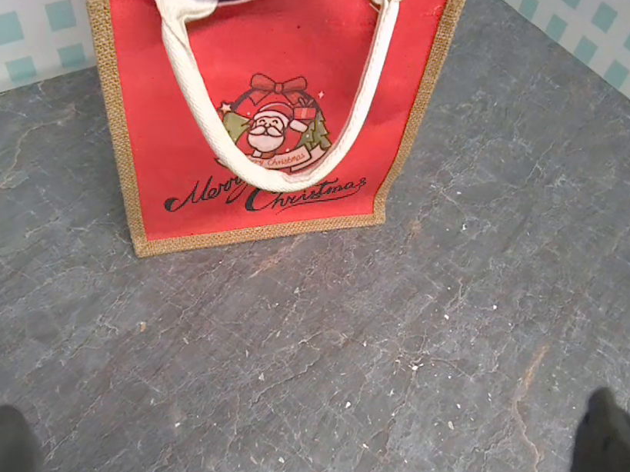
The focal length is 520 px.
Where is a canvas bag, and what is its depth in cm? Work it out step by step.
Position in the image: (267, 97)
Edges: (97, 55), (462, 5)
Apparent size = sqrt((462 - 97)**2 + (55 - 5)**2) = 368 px
True size ~ 24.1 cm
Depth = focal length * true size / apparent size = 520 * 24.1 / 368 = 34.1 cm
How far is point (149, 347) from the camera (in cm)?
43.3
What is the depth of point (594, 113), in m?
0.689
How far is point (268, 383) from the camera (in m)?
0.432
